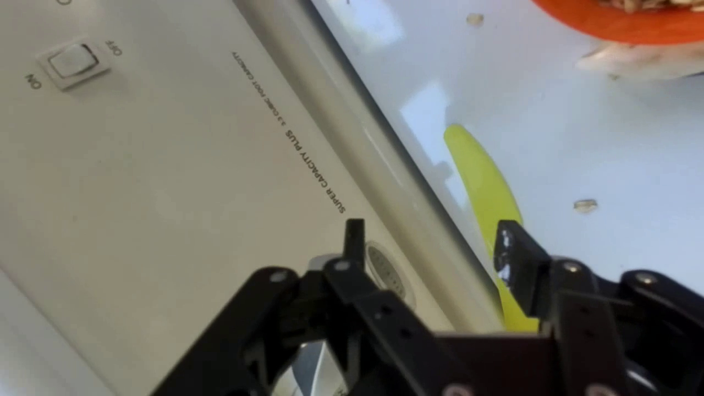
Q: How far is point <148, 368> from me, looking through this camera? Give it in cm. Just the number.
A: 16.8
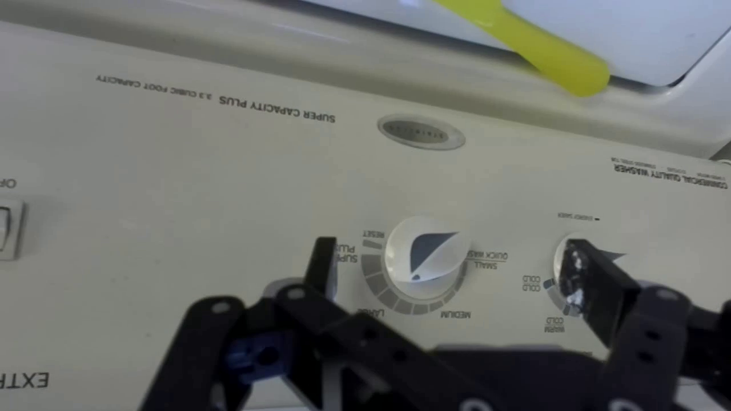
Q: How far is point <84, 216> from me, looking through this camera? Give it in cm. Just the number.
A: 15.8
